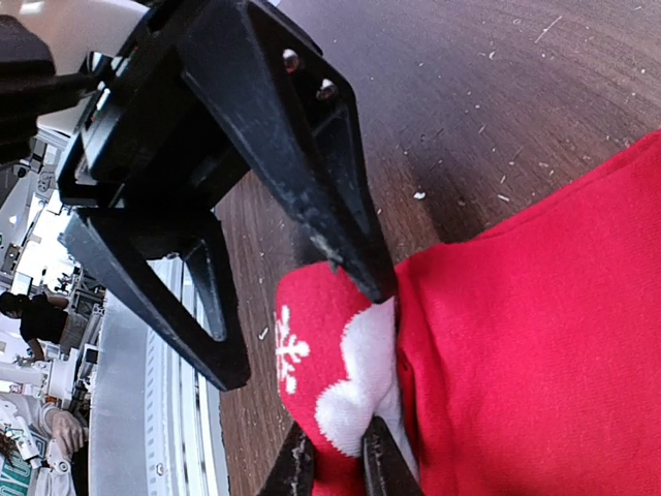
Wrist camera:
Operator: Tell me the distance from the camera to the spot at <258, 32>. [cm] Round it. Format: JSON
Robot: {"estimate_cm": 6}
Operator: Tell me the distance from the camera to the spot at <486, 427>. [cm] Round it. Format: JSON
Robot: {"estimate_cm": 7}
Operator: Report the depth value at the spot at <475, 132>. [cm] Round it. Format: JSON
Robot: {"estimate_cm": 11}
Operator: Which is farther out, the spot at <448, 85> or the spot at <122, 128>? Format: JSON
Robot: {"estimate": "spot at <448, 85>"}
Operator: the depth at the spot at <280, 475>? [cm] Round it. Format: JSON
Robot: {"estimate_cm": 6}
